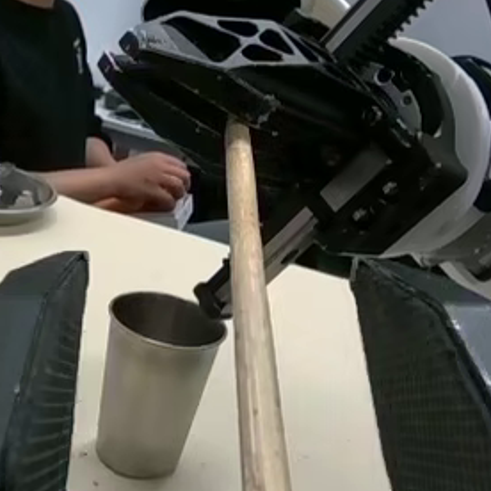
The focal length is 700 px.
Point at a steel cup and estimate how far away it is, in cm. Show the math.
Pixel: (153, 378)
Edges: (117, 472), (175, 296)
Apparent size = √((175 − 117)² + (472 − 296)²) = 185 px
Actual size ≈ 9.7 cm
Distance = focal length × actual size ÷ apparent size = 700 × 9.7 ÷ 185 = 36.7 cm
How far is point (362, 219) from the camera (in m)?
0.196
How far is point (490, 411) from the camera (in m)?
0.064
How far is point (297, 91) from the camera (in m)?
0.164
